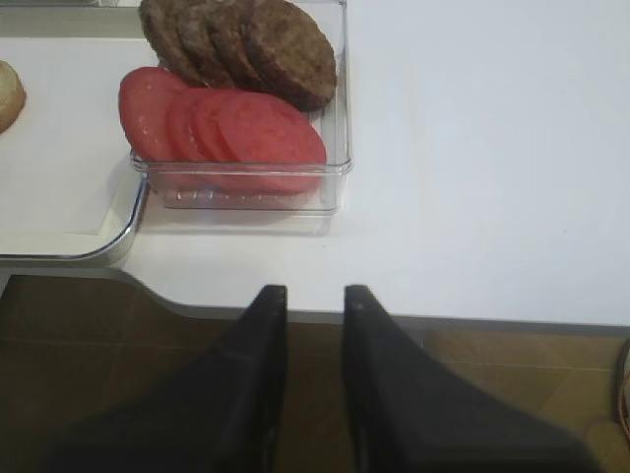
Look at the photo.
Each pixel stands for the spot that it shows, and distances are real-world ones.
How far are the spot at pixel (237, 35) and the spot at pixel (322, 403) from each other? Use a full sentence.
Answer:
Going straight from the spot at pixel (237, 35) to the spot at pixel (322, 403) covers 88.8cm.
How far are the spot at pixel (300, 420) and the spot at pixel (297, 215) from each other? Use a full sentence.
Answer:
Going straight from the spot at pixel (300, 420) to the spot at pixel (297, 215) covers 82.2cm.
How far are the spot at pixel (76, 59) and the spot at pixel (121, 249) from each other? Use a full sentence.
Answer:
Going straight from the spot at pixel (76, 59) to the spot at pixel (121, 249) covers 19.8cm.
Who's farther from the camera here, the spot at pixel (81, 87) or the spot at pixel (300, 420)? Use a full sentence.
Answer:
Out of the spot at pixel (81, 87) and the spot at pixel (300, 420), the one further from the camera is the spot at pixel (300, 420).
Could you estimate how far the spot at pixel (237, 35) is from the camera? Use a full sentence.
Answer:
The z-distance from the camera to the spot at pixel (237, 35) is 32.7cm.
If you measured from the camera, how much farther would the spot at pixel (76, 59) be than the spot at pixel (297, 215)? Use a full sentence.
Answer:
Along the viewing axis, the spot at pixel (76, 59) lies beyond the spot at pixel (297, 215) by 7.5cm.
